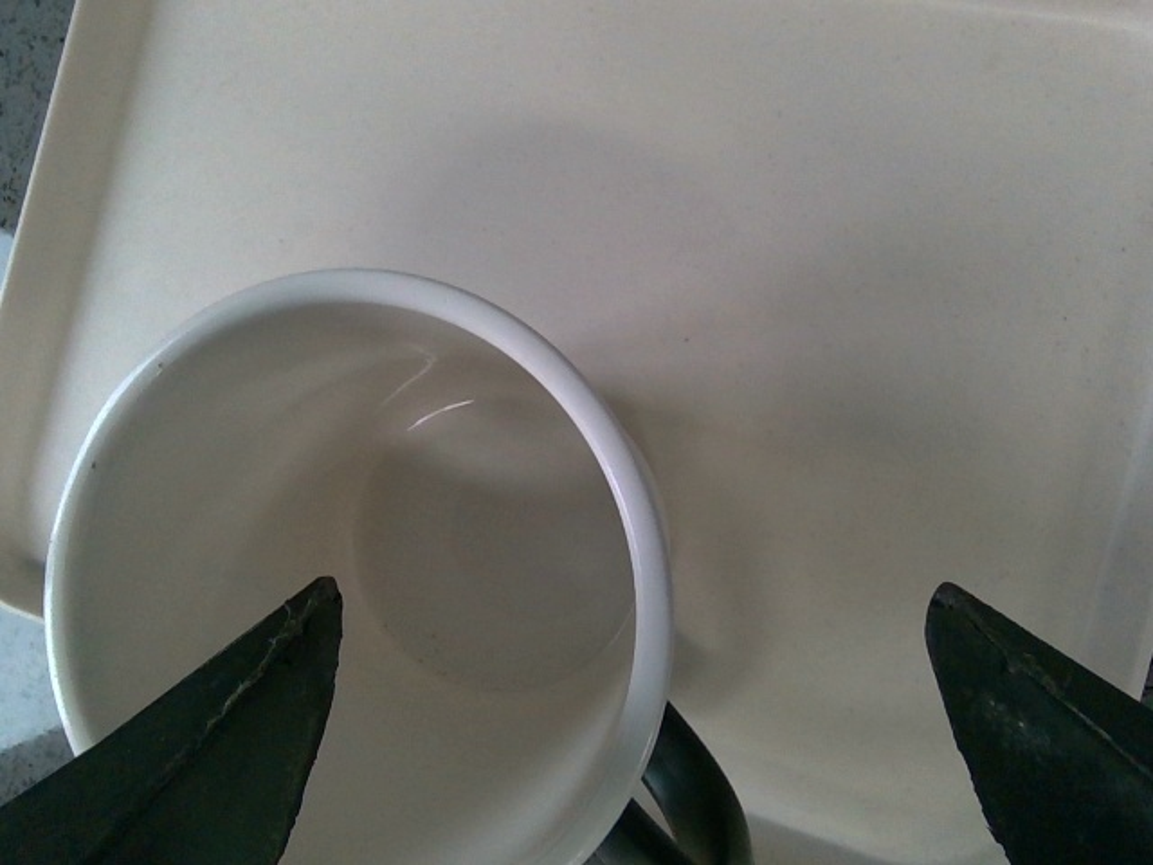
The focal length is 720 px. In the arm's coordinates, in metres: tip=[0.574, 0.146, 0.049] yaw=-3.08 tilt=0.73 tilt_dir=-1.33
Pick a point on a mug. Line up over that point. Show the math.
Mug: at (530, 698)
Spot straight below the gripper: (633, 602)
Error right in the picture ≈ -0.031 m
Error up in the picture ≈ -0.026 m
Picture right, in the arm's axes = (cos(yaw), sin(yaw)) = (cos(-3.08), sin(-3.08)) = (-0.998, -0.062)
Picture up, in the arm's axes = (-sin(yaw), cos(yaw)) = (0.062, -0.998)
Move = error right × picture right + error up × picture up = -0.031 × (-0.998, -0.062) + (-0.026) × (0.062, -0.998) = (0.029, 0.028) m
New position = tip + move = (0.574, 0.146) + (0.029, 0.028) = (0.603, 0.174) m
Distance to move = √(0.029² + 0.028²) = 0.040 m
Lined up before the move (within 0.02 m)? 0.040 ≥ 0.02, so no
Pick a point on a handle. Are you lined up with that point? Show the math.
Handle: at (635, 837)
Spot straight below the gripper: (633, 602)
Error right in the picture ≈ 0.000 m
Error up in the picture ≈ -0.035 m
Picture right, in the arm's axes = (cos(yaw), sin(yaw)) = (cos(-3.08), sin(-3.08)) = (-0.998, -0.062)
Picture up, in the arm's axes = (-sin(yaw), cos(yaw)) = (0.062, -0.998)
Move = error right × picture right + error up × picture up = 0.000 × (-0.998, -0.062) + (-0.035) × (0.062, -0.998) = (-0.002, 0.035) m
New position = tip + move = (0.574, 0.146) + (-0.002, 0.035) = (0.572, 0.181) m
Distance to move = √((-0.002)² + 0.035²) = 0.035 m
Lined up (within 0.02 m)? 0.035 ≥ 0.02, so no
